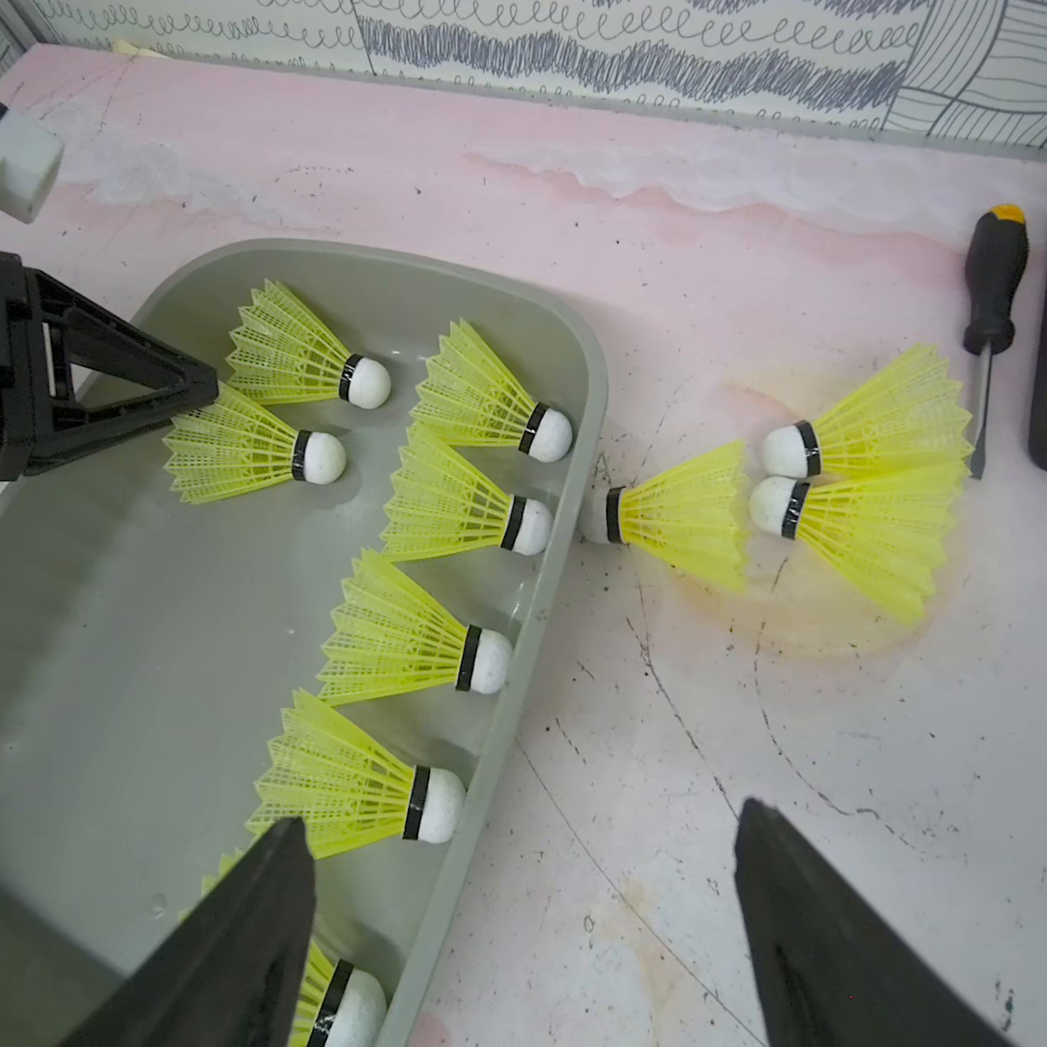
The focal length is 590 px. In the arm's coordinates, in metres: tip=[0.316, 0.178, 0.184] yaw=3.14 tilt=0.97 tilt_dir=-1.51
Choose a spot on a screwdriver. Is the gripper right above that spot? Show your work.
Screwdriver: at (995, 271)
Where the gripper would land: (559, 854)
Error right in the image ≈ 0.237 m
Error up in the image ≈ 0.253 m
Image right, in the arm's axes = (cos(yaw), sin(yaw)) = (cos(3.14), sin(3.14)) = (-1.000, 0.002)
Image up, in the arm's axes = (-sin(yaw), cos(yaw)) = (-0.002, -1.000)
Move = error right × image right + error up × image up = 0.237 × (-1.000, 0.002) + 0.253 × (-0.002, -1.000) = (-0.238, -0.253) m
New position = tip + move = (0.316, 0.178) + (-0.238, -0.253) = (0.078, -0.075) m
Length of the move = √((-0.238)² + (-0.253)²) = 0.347 m
Lined up (within 0.02 m)? 0.347 ≥ 0.02, so no
